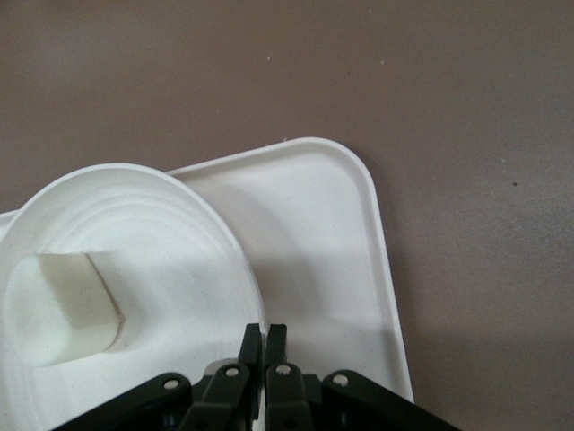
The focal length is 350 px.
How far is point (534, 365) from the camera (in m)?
0.146
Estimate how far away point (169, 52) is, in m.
0.219
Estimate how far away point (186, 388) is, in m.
0.109
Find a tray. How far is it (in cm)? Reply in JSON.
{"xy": [296, 199], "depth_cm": 17.8}
